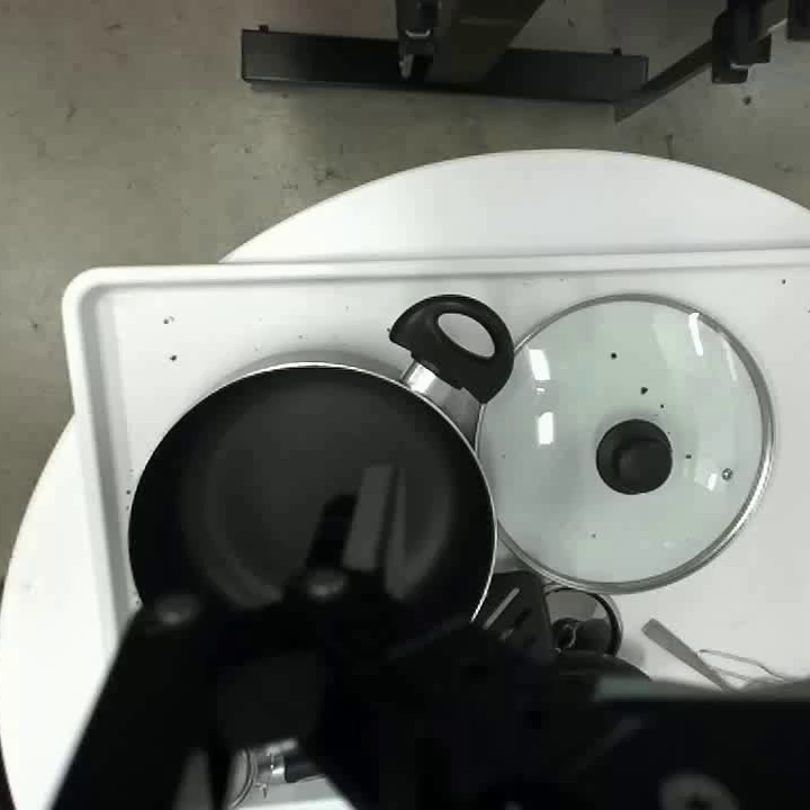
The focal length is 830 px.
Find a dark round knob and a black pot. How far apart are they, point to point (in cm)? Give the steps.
Dark round knob: at (636, 453), depth ≈ 65.2 cm
Black pot: at (267, 453), depth ≈ 66.7 cm
Difference in the image plane ≈ 29.5 cm
Depth difference = 66.7 - 65.2 = 1.5 cm
Distance = √(difference in the image plane² + depth difference²) = √(29.5² + 1.5²) = 29.5 cm
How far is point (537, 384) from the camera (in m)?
0.655
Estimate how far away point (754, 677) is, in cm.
73.4
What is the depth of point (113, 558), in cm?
65.2
